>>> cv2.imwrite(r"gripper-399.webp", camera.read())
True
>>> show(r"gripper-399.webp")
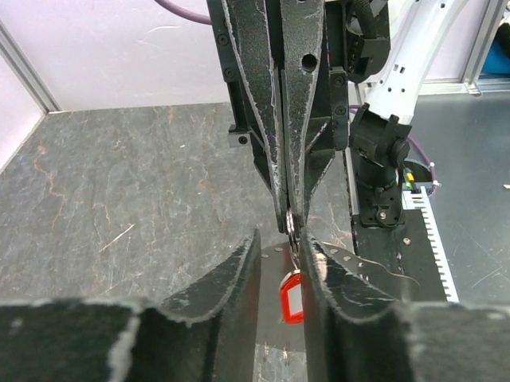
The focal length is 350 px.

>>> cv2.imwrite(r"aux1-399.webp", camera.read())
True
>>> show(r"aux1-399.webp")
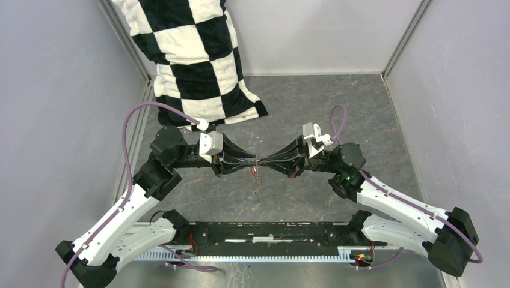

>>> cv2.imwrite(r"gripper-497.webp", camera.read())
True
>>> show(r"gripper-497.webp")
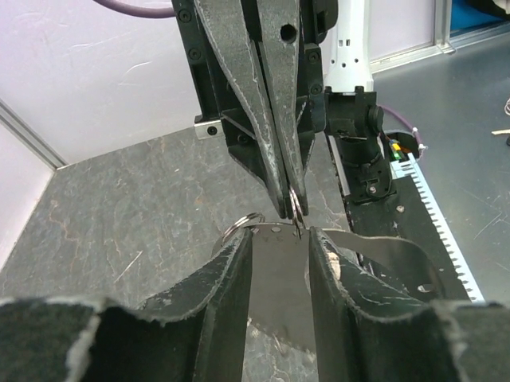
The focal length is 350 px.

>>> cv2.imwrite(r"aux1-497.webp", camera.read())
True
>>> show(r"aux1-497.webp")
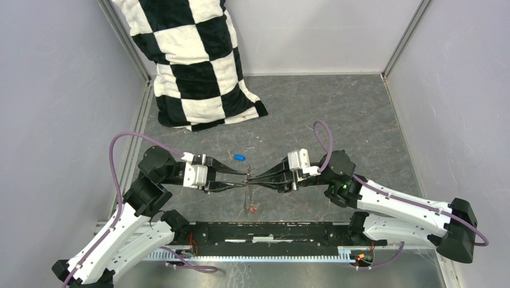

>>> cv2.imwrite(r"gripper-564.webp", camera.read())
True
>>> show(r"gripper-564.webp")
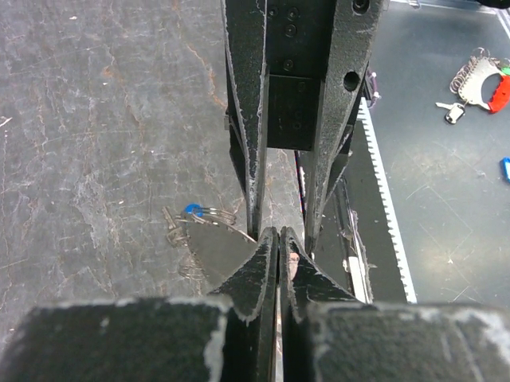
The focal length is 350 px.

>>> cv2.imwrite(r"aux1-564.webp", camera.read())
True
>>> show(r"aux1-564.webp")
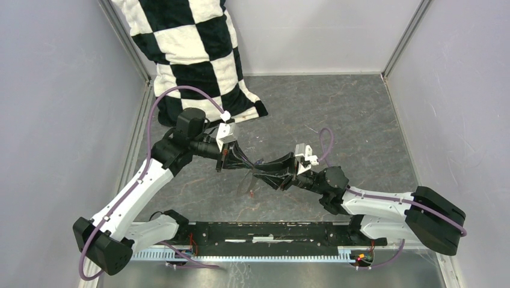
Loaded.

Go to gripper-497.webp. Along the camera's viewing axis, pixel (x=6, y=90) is 833 millimetres out.
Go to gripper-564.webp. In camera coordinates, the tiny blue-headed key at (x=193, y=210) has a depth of 435 millimetres.
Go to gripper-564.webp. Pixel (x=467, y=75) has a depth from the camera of 604 millimetres.
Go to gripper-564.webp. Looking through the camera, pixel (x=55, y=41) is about 530 millimetres away.
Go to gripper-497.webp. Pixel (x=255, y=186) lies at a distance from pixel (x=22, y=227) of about 564 millimetres.
